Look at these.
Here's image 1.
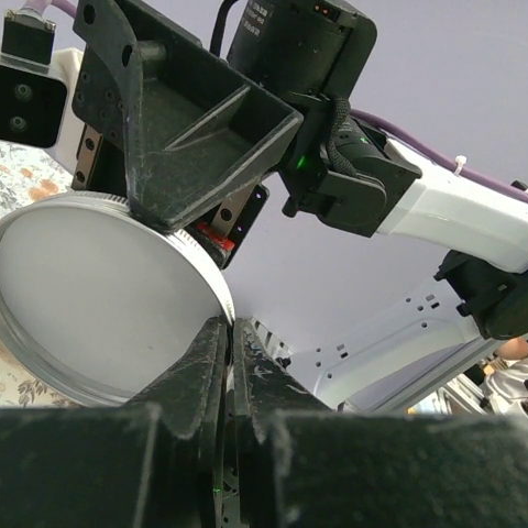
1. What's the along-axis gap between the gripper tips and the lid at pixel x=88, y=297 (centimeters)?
approximately 0.9 cm
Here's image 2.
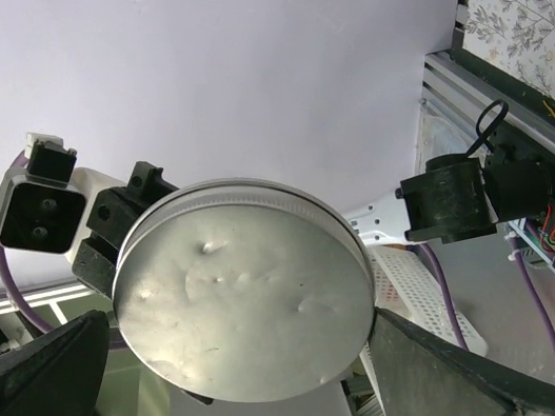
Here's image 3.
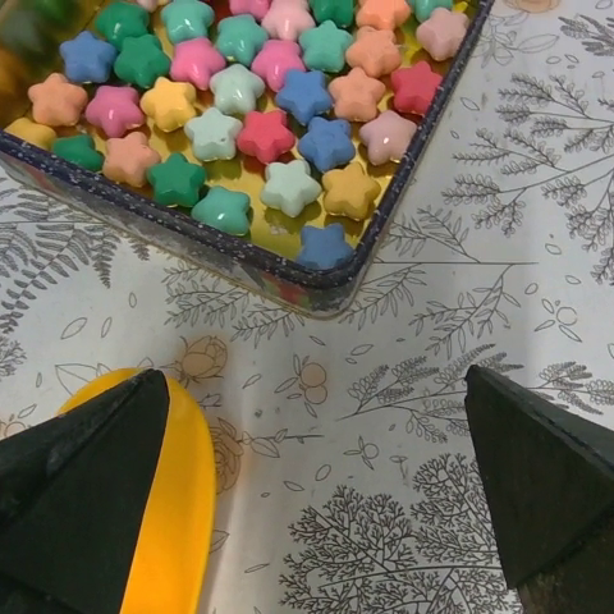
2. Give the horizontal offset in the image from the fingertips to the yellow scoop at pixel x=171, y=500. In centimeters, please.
left by 4.4 cm
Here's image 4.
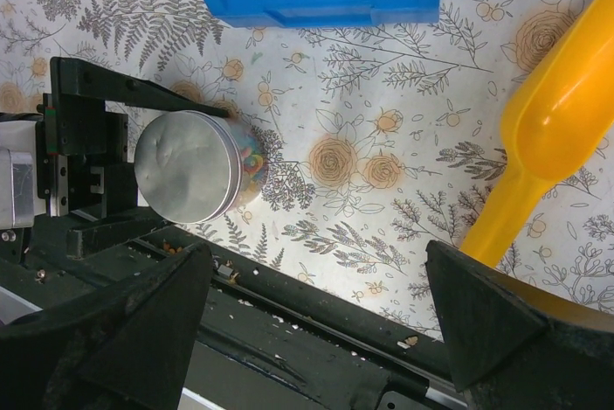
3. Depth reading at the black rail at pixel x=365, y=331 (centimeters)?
approximately 34.5 cm
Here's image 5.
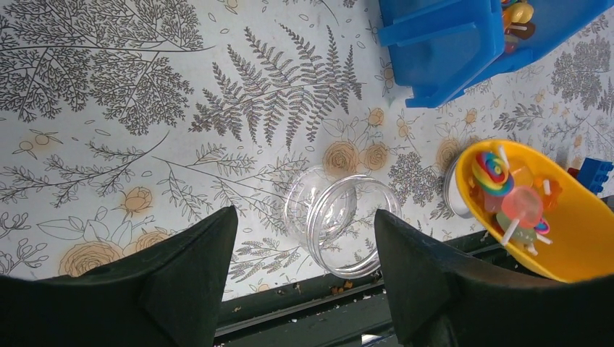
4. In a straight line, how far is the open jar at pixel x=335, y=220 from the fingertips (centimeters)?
approximately 16.2 cm
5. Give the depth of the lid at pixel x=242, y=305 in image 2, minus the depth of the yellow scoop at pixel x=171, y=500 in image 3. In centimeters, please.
-3.3 cm
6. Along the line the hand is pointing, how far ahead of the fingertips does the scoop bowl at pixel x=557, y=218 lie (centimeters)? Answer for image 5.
approximately 2.3 cm
